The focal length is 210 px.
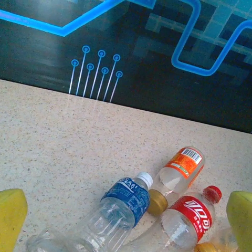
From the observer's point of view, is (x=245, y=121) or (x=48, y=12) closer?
(x=48, y=12)

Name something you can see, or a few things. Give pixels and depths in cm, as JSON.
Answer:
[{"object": "red-labelled bottle", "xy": [187, 218], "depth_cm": 28.9}, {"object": "orange-labelled bottle", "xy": [182, 167], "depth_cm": 36.7}, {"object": "blue-labelled bottle", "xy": [122, 202], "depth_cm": 27.3}]

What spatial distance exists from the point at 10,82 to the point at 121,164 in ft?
1.092

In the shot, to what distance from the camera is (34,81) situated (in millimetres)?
498

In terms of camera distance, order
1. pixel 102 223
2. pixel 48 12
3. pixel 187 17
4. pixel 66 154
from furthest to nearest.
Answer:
1. pixel 187 17
2. pixel 48 12
3. pixel 66 154
4. pixel 102 223

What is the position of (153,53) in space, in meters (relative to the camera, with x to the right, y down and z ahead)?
(0.064, -0.173, 0.486)

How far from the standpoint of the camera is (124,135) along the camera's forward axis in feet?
1.563

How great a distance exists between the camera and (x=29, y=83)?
500mm

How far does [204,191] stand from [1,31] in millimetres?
520

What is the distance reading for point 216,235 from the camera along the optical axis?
13.18 inches

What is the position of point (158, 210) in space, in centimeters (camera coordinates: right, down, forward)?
(5.2, 13.4, 32.1)

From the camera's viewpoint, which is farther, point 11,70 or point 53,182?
point 11,70

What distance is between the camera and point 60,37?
439 mm

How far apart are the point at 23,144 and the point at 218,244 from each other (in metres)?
0.357

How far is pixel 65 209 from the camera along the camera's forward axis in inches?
11.96

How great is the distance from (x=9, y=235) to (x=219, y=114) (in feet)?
2.131

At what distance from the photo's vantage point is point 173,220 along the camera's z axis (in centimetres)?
28.8

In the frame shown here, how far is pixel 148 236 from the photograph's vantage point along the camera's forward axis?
26.7 centimetres
